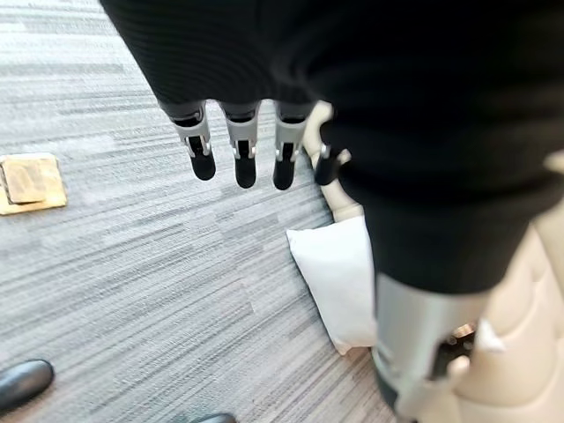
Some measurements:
> Which is closer to where the photo was taken from, the point at (x=143, y=298) or the point at (x=395, y=270)?
The point at (x=395, y=270).
> Which is closer to where the photo was taken from, the point at (x=95, y=226) or the point at (x=236, y=382)?
The point at (x=95, y=226).
> Which is closer to where the photo was taken from, the point at (x=90, y=110) or the point at (x=362, y=269)?
The point at (x=90, y=110).
> what is distance of the point at (x=239, y=127) to the camera
Approx. 5.7 inches.
